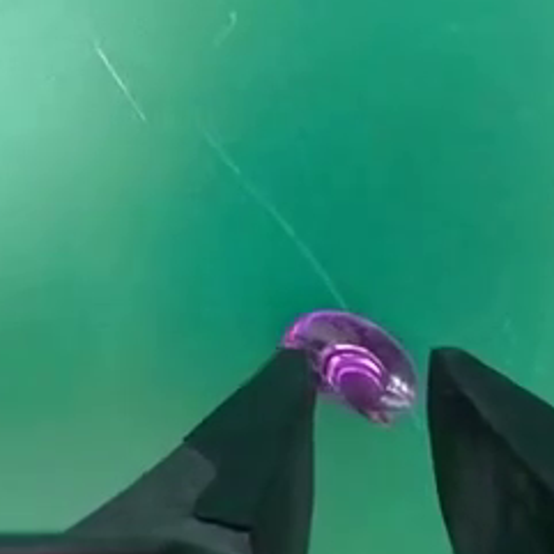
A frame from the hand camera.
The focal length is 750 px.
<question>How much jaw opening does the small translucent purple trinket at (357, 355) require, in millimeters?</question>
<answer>13 millimeters</answer>
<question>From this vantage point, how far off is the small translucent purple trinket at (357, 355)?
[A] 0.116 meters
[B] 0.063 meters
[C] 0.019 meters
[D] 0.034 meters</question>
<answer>A</answer>
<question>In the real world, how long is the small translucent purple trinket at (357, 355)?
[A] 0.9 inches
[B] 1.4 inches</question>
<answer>A</answer>
